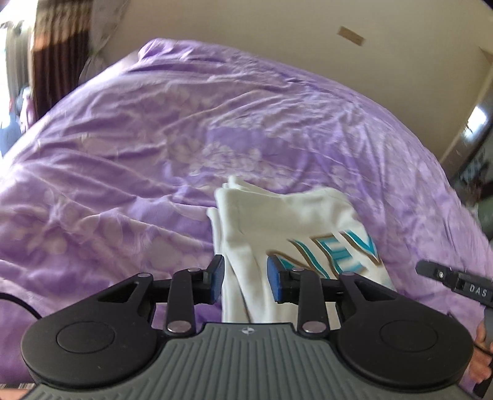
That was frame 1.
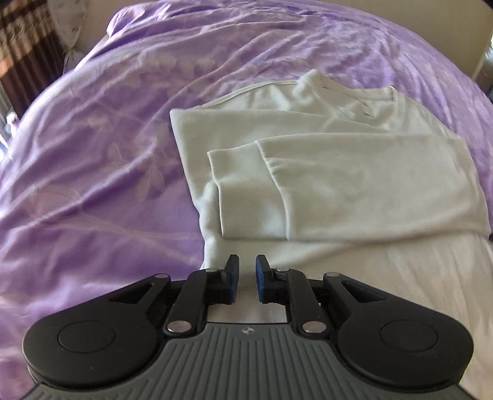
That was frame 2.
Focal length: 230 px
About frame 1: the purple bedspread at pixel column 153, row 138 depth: 369 mm
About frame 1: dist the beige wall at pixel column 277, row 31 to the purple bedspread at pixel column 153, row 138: 1708 mm
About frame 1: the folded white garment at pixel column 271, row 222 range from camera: 289 mm
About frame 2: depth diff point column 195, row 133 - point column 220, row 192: 44 mm
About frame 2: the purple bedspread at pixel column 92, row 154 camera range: 204 mm
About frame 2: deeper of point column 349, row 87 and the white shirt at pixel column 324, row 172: point column 349, row 87
